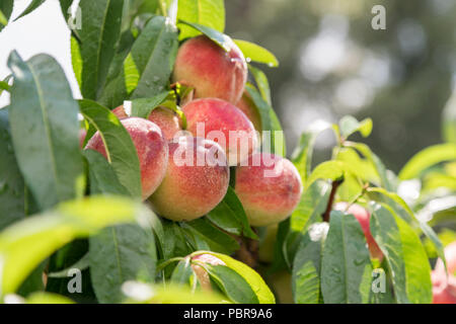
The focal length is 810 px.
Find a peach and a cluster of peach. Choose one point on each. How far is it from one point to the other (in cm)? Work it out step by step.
Peach: pixel (192, 179), depth ~ 58.8 cm
Cluster of peach: pixel (224, 118), depth ~ 63.0 cm
Gap across the image ~ 5.2 cm
Depth gap = 63.0 - 58.8 = 4.2 cm
Distance = sqrt(gap across the image**2 + depth gap**2) = sqrt(5.2**2 + 4.2**2) = 6.7 cm
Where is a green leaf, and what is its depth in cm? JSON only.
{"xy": [45, 129], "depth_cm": 44.9}
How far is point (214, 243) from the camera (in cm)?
63.0
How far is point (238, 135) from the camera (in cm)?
63.6
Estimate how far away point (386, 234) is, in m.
0.650
